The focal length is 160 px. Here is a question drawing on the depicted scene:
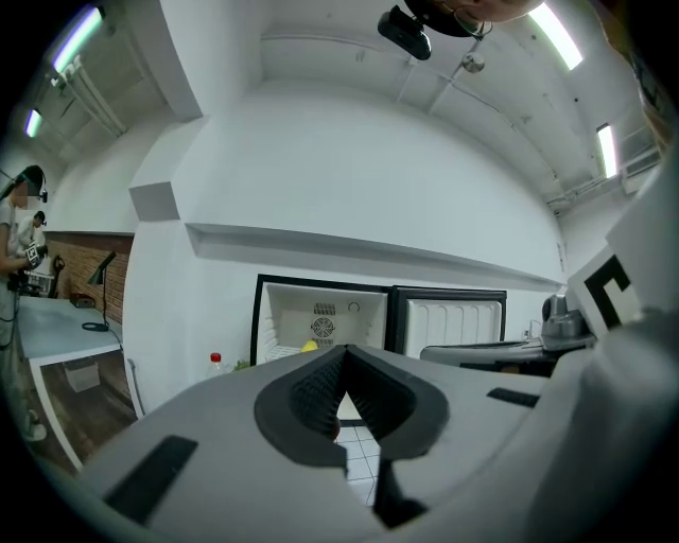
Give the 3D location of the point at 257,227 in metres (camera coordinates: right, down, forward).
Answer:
(-0.385, -0.193, 0.667)

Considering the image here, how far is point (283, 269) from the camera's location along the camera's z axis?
2.588 ft

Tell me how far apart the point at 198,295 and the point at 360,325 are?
0.85m

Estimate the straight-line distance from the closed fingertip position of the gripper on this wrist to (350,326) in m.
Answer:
0.56

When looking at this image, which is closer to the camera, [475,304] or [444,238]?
[475,304]

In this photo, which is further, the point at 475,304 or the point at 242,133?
the point at 242,133

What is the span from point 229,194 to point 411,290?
2.938 feet

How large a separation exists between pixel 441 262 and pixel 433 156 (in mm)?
792

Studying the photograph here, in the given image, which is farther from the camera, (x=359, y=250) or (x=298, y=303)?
(x=359, y=250)

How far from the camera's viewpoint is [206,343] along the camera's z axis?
0.65m

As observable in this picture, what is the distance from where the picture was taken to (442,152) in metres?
0.98

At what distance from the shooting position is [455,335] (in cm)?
38.6

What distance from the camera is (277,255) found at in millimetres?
796

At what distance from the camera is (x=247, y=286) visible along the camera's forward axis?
742mm

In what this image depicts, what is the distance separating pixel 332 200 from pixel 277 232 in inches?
12.01

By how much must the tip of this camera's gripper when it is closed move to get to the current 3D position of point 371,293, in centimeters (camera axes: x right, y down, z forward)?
(8.0, 1.6, 35.1)

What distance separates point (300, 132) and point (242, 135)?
0.37 metres

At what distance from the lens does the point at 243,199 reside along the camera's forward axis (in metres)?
0.67

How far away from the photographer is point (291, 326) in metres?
0.61

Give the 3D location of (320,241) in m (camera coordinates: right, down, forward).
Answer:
(-0.106, -0.144, 0.795)

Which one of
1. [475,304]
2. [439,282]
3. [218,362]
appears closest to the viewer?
[218,362]

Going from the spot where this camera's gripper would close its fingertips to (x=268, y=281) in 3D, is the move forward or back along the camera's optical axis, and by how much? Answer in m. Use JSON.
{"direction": "forward", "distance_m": 0.333}

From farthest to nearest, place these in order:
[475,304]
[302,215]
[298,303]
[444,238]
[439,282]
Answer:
[439,282] → [444,238] → [302,215] → [298,303] → [475,304]

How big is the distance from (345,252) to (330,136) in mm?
730

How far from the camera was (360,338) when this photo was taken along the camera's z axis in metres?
0.63

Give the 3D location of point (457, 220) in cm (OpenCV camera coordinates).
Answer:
(74.4, -32.0, 87.4)

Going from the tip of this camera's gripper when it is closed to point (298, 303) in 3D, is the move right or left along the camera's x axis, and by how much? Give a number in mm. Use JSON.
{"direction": "left", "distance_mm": 185}
